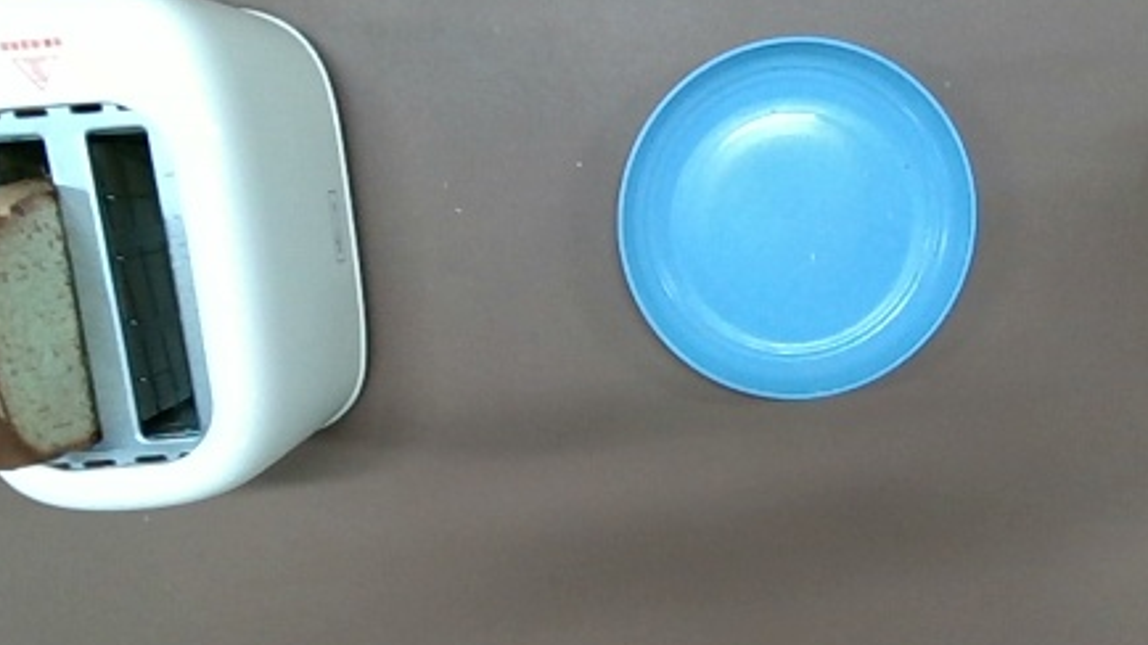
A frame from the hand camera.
Pulling the toaster toward the side edge of the photo it's closest to: right or left? -> Left.
Which half of the frame is the better place to drop a tool that must not touch the toaster, left or right? -> Right.
